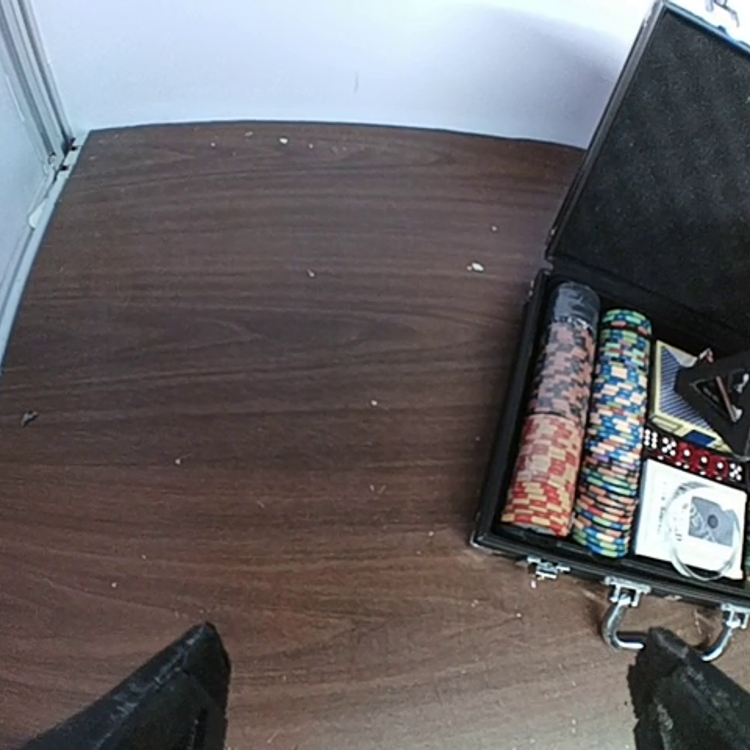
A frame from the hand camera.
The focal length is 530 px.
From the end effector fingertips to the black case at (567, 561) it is 0.21 m.
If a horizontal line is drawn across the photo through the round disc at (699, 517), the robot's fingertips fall below it.
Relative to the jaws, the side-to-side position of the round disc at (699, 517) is 0.18 m to the right.
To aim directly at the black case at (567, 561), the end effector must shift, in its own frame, down.
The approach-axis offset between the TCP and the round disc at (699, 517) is 0.18 m.
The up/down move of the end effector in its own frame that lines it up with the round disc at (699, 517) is 0.12 m down.
